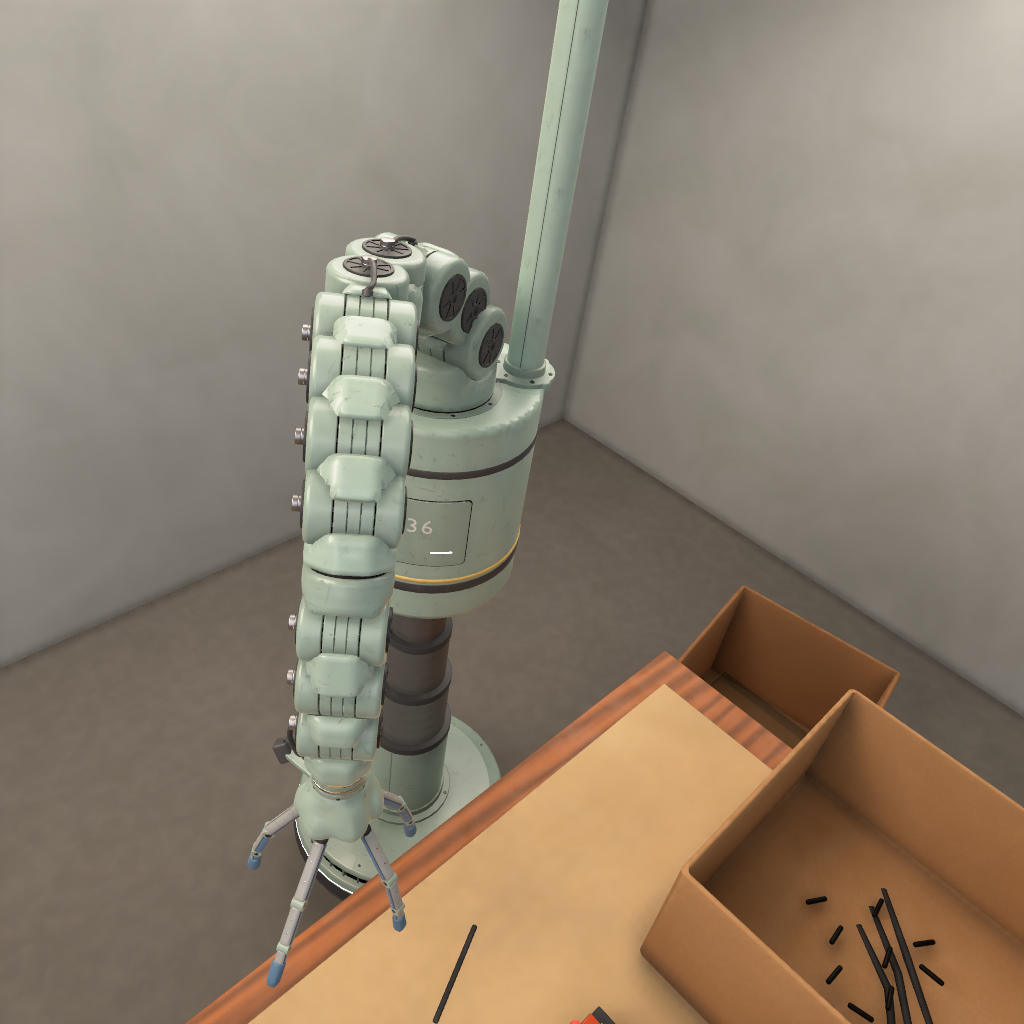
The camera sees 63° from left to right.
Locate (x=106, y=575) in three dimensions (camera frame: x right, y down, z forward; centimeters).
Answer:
(-109.6, 17.2, 226.6)

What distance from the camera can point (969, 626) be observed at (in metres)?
2.554

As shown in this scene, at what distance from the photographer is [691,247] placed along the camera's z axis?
9.049 ft

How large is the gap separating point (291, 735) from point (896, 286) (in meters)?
2.151

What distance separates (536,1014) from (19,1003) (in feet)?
3.838

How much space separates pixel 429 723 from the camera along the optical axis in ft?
5.121

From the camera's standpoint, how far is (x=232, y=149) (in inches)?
74.04

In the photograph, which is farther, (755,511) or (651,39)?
(755,511)

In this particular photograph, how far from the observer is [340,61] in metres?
1.951

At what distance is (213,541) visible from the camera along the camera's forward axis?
247.6cm

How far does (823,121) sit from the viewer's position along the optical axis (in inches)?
91.11

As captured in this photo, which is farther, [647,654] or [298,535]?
[298,535]

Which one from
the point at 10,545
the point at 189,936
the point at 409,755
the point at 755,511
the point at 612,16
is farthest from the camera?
the point at 755,511

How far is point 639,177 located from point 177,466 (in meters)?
1.746

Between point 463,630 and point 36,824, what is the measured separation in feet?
3.822

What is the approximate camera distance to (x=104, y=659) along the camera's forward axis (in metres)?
2.249

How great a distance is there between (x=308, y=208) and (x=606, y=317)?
4.400ft

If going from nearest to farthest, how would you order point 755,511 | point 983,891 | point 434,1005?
point 434,1005, point 983,891, point 755,511

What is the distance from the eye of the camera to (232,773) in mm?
2041

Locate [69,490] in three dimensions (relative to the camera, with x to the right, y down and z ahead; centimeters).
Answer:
(-108.2, -5.3, 204.9)

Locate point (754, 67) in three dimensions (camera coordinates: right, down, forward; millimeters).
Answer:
(693, -1269, 2395)

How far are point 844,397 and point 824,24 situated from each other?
1021 mm

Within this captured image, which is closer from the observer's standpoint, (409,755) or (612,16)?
(409,755)
